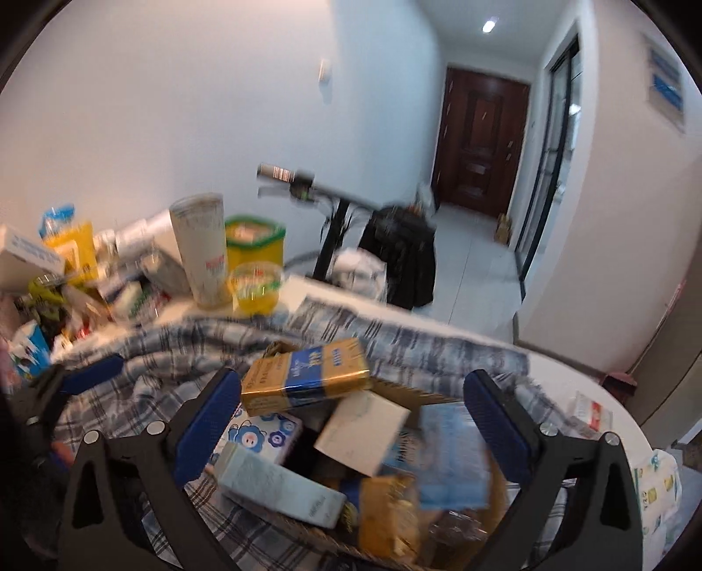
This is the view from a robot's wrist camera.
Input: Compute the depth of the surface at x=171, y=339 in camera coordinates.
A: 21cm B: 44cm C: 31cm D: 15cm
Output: C: 31cm
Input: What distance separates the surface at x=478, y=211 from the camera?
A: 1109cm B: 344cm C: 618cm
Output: B: 344cm
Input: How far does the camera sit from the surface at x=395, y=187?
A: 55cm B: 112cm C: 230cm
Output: C: 230cm
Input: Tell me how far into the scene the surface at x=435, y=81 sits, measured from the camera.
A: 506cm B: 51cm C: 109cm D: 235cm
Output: D: 235cm
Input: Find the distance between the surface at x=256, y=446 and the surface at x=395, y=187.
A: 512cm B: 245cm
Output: B: 245cm
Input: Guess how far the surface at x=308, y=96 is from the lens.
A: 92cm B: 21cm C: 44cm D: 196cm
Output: A: 92cm
